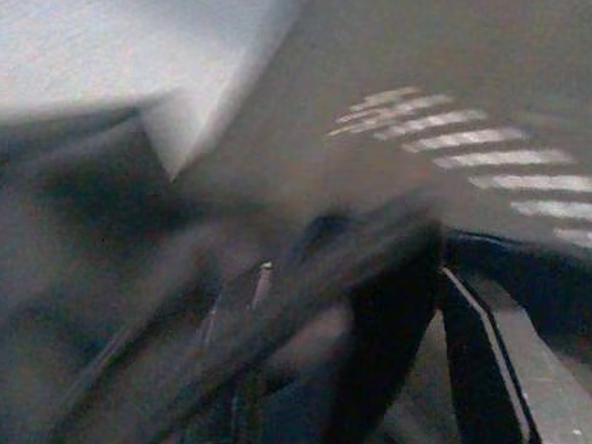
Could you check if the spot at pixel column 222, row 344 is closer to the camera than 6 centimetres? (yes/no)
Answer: No.
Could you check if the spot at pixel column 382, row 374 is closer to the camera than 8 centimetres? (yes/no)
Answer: No.
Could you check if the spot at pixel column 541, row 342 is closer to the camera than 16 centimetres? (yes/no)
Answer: Yes.
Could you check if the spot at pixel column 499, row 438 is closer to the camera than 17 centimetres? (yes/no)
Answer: Yes.
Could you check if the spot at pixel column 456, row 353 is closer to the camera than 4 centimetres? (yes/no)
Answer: No.
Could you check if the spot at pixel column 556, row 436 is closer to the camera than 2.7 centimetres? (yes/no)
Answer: No.
